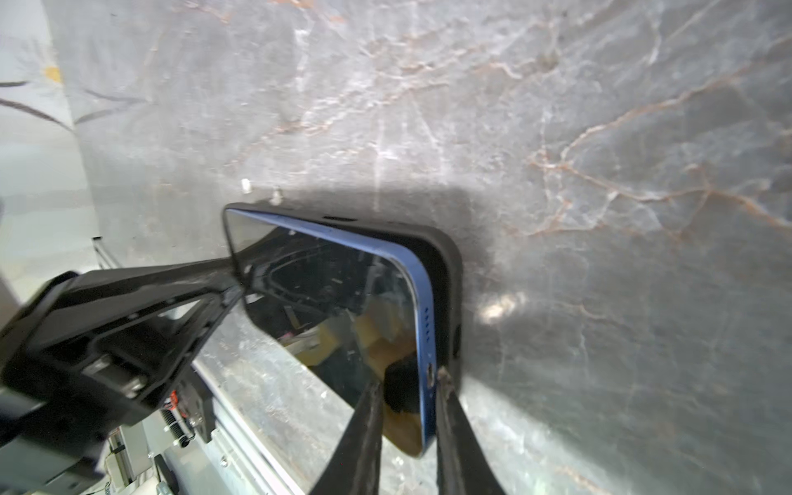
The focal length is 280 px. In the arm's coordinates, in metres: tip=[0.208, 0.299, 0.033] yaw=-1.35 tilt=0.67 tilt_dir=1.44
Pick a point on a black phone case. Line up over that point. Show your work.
Black phone case: pixel (448, 265)
Spot straight below the gripper: (403, 397)
Offset right in the image ≈ 0.007 m
Offset up in the image ≈ 0.039 m
Image right, in the arm's axes = (cos(yaw), sin(yaw)) = (cos(-1.35), sin(-1.35)) = (0.219, -0.976)
Image up, in the arm's axes = (-sin(yaw), cos(yaw)) = (0.976, 0.219)
Move = offset right × image right + offset up × image up = 0.007 × (0.219, -0.976) + 0.039 × (0.976, 0.219) = (0.040, 0.002) m
Target = tip + move = (0.208, 0.299) + (0.040, 0.002) = (0.248, 0.301) m
Length of the move = √(0.040² + 0.002²) = 0.040 m
Lined up to begin with (within 0.02 m)? 0.040 ≥ 0.02, so no
